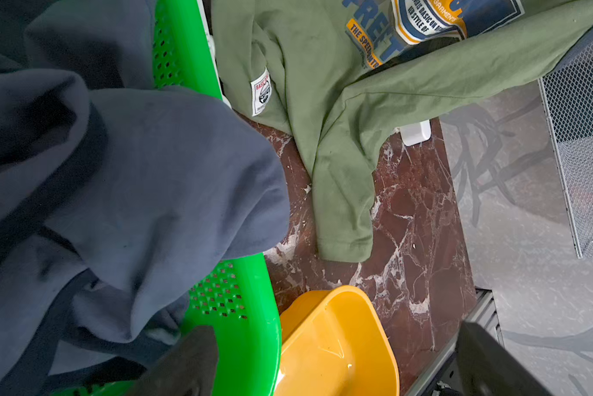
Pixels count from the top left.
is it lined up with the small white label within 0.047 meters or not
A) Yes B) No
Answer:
B)
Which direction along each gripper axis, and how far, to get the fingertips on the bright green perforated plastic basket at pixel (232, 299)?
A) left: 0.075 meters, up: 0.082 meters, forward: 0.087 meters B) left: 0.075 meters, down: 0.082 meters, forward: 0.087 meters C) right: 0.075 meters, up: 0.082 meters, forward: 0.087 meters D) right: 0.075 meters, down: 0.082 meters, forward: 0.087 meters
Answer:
B)
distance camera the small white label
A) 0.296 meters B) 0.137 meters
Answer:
A)
